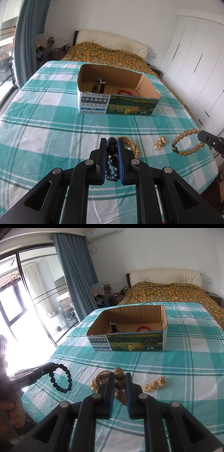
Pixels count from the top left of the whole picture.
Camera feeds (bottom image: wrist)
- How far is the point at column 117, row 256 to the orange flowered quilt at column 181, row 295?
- Straight line: 1.69 m.
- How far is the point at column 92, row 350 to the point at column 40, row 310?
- Straight line: 3.00 m.
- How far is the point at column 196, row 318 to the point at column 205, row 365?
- Straight line: 0.32 m.
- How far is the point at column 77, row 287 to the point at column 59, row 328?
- Straight line: 1.72 m.
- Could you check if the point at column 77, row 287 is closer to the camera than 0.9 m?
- Nope
